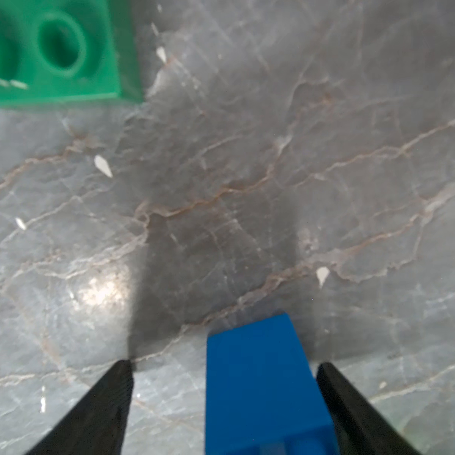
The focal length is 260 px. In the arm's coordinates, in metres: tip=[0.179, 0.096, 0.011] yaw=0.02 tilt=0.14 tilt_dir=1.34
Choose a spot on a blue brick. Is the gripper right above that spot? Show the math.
Blue brick: at (259, 378)
Where the gripper would land: (228, 359)
Gap right in the picture ≈ 0.008 m
Gap up in the picture ≈ 0.016 m, after correcting for the viewing angle (in raw pixels, the point is below the landing spot)
Picture right, in the arm's axes = (cos(yaw), sin(yaw)) = (cos(0.02), sin(0.02)) = (1.000, 0.020)
Picture up, in the arm's axes = (-sin(yaw), cos(yaw)) = (-0.020, 1.000)
Move = gap right × picture right + gap up × picture up = 0.008 × (1.000, 0.020) + 0.016 × (-0.020, 1.000) = (0.008, 0.016) m
New position = tip + move = (0.179, 0.096) + (0.008, 0.016) = (0.187, 0.112) m
Length of the move = √(0.008² + 0.016²) = 0.018 m
Lined up (within 0.02 m)? 0.018 < 0.02, so yes
